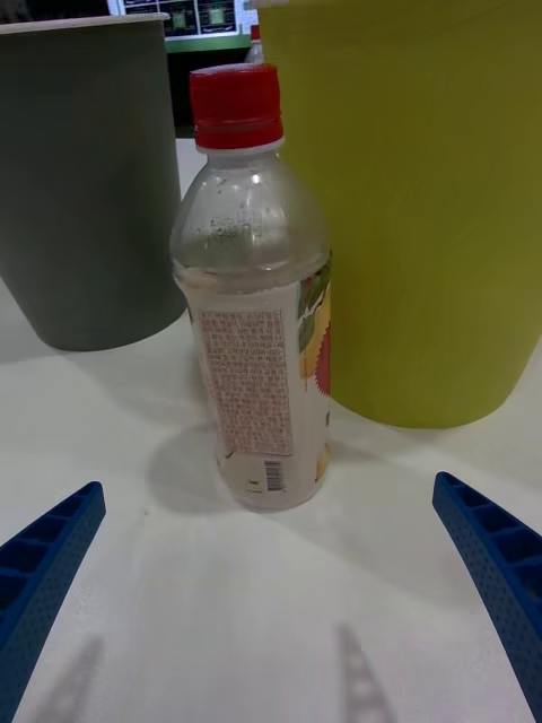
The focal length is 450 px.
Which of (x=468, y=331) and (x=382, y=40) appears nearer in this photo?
(x=382, y=40)

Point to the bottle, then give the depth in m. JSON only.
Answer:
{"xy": [256, 304], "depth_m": 0.166}

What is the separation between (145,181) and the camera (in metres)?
0.326

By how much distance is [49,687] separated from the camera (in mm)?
187

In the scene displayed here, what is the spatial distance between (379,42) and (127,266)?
248mm

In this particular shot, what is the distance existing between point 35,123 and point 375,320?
23.5 cm

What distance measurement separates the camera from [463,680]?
0.179 metres

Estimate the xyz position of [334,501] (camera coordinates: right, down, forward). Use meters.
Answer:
(0.039, 0.077, 0.252)

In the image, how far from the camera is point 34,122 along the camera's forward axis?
0.264m

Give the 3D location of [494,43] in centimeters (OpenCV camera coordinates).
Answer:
(7.7, -10.9, 14.9)

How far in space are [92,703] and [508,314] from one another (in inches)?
10.36

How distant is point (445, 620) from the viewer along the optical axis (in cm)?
19.8

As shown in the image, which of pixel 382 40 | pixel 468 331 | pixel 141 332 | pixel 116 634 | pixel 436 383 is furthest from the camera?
pixel 141 332

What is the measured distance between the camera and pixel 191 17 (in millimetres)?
3187

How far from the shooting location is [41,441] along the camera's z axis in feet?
1.009

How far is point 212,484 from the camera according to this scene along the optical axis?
268 mm

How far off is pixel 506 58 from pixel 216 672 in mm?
262

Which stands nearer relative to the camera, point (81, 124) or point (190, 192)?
point (190, 192)
